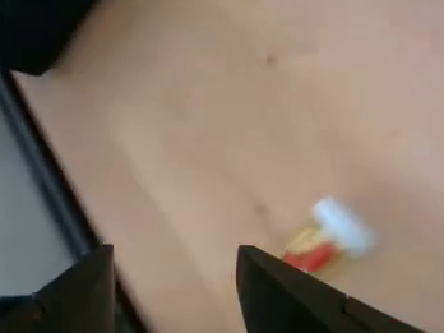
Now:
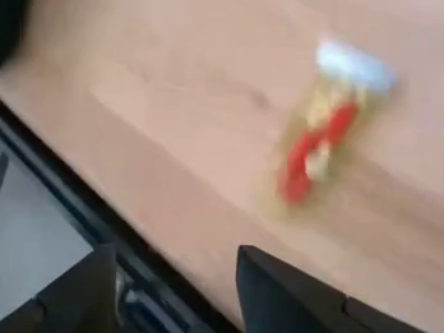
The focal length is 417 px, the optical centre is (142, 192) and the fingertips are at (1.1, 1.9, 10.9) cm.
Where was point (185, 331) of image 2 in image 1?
out of view
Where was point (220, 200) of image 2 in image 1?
[196, 269]
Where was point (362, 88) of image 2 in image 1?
[342, 242]
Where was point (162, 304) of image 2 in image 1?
out of view
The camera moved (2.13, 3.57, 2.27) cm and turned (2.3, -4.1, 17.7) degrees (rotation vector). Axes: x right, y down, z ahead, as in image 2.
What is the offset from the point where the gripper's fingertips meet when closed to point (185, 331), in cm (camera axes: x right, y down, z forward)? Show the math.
In image 1: out of view, so can't triangulate
Estimated depth ≈ 19.6 cm
Right of the camera = (x − centre x) × depth ÷ focal length = (185 − 142) × 19.6 ÷ 417 = 2.0 cm
Down from the camera = (y − centre y) × depth ÷ focal length = (331 − 192) × 19.6 ÷ 417 = 6.5 cm
From the fingertips = (right, down, depth) − fingertips = (2.0, 6.5, 19.6) − (1.1, 1.9, 10.9) = (0.9, 4.6, 8.7) cm
Is that point where the fingertips would close? no
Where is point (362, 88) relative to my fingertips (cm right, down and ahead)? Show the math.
In image 1: (342, 242)
Lens distortion: small
Without the rotation = (342, 242) rotated by (-2.3, 4.1, -17.7) degrees = (389, 190)
Parallax in y = 190 − 88 = 102 px
Pixels from centre = 190 − 192 = -2 px
Depth = (focal length × move down − pixels from centre × move ahead) ÷ parallax = (417 × 3.57 − (-2) × 2.27) ÷ 102 = (1488.69 − (-4.54)) ÷ 102 = 1493.23 ÷ 102 = 14.6 cm
Right of the camera = (x − centre x) × depth ÷ focal length = (362 − 142) × 14.6 ÷ 417 = 7.7 cm
Down from the camera = (y − centre y) × depth ÷ focal length = (88 − 192) × 14.6 ÷ 417 = -3.6 cm
From the fingertips = (right, down, depth) − fingertips = (7.7, -3.6, 14.6) − (1.1, 1.9, 10.9) = (6.6, -5.5, 3.7) cm
Is that point where the fingertips would close? no
